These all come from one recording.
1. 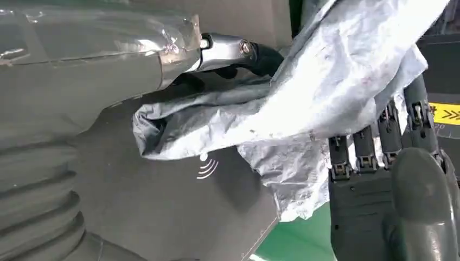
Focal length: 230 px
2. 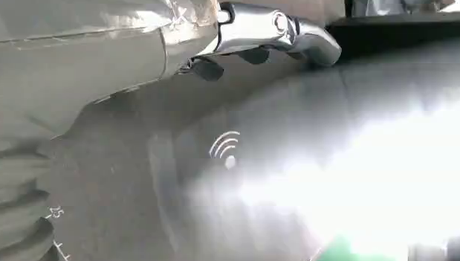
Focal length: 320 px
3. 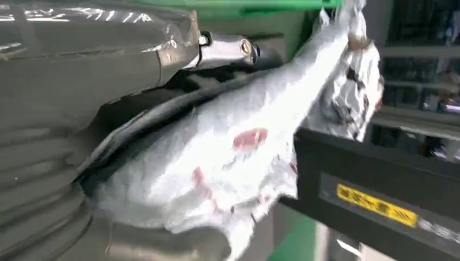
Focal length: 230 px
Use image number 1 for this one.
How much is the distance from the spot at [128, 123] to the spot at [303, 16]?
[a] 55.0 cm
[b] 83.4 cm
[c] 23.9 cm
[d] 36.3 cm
d

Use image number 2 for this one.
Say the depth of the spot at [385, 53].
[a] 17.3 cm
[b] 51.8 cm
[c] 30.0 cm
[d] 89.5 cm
c

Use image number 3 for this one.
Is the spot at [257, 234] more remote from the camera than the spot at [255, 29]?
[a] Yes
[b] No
a

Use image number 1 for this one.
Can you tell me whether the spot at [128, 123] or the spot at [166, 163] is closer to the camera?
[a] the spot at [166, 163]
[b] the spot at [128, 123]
b

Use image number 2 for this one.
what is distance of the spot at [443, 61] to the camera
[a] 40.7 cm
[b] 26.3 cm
b

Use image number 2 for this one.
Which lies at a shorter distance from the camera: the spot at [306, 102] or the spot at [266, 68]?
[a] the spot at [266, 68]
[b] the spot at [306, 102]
a

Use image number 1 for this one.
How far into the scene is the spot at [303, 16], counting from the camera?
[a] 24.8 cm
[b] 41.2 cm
b

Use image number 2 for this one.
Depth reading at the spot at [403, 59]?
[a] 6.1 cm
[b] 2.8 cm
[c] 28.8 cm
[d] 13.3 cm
c

